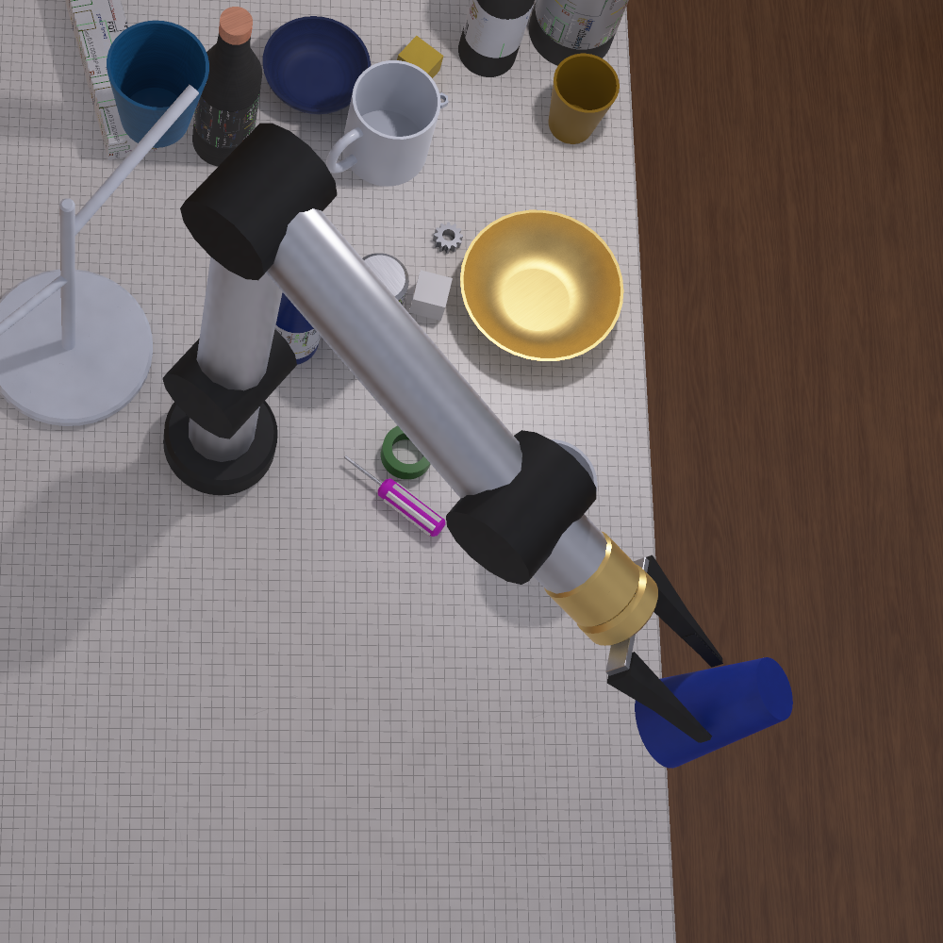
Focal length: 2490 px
* **the cube @ (430,295) distance to camera:** 2.41 meters.
* **more distant of the surface at (701,467) / the cup @ (581,96):** The surface at (701,467).
* **the surface at (67,11) camera distance:** 2.50 meters.
* **the surface at (315,44) depth:** 2.51 meters.
* **the surface at (552,254) distance to camera:** 2.47 meters.
* **true distance the cube @ (430,295) to the cup @ (581,96):** 0.28 meters.
* **the surface at (938,422) or the surface at (487,134) in front:** The surface at (487,134).
* **the surface at (316,16) observed depth:** 2.50 meters.
